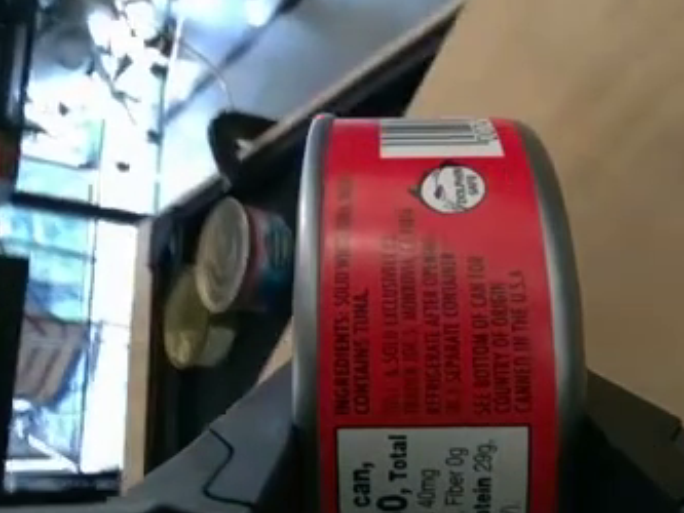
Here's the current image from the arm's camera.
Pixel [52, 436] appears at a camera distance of 9.9 feet.
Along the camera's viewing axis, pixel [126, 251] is 10.1 feet out.
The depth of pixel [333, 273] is 0.3 feet.
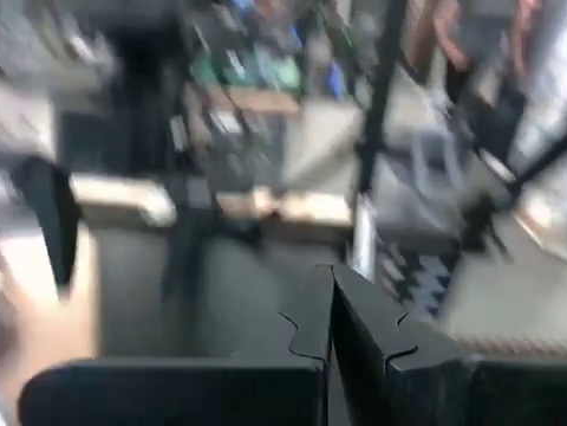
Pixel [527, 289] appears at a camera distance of 6.5 feet.
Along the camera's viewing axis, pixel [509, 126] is 6.2 feet out.
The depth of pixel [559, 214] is 7.4 feet.
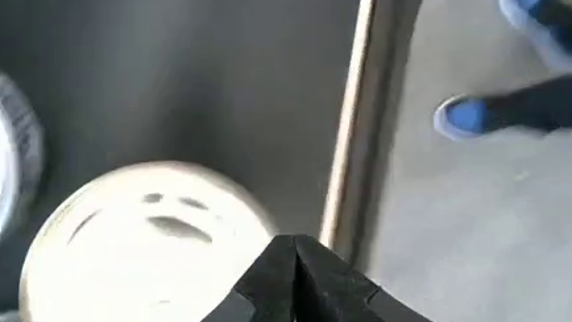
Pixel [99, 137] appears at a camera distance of 0.6 feet.
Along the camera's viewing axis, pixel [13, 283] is 0.6 feet out.
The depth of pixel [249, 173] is 0.6 feet.
